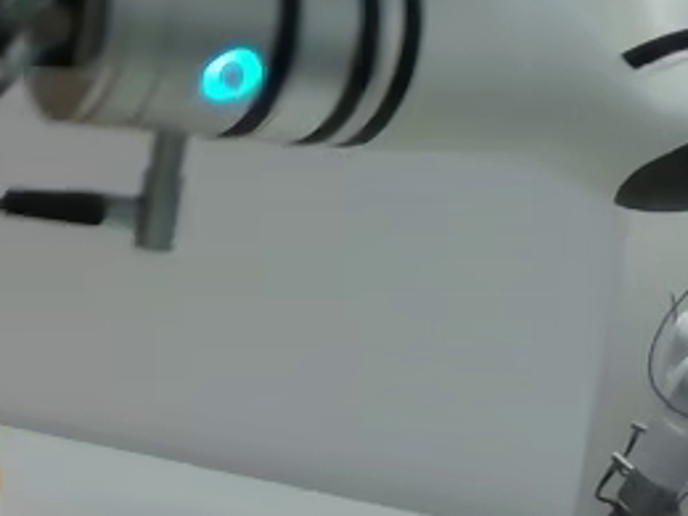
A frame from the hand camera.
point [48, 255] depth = 32.7 inches
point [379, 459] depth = 32.2 inches
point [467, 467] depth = 32.0 inches
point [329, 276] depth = 32.0 inches
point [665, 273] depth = 97.0 inches
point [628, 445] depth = 85.5 inches
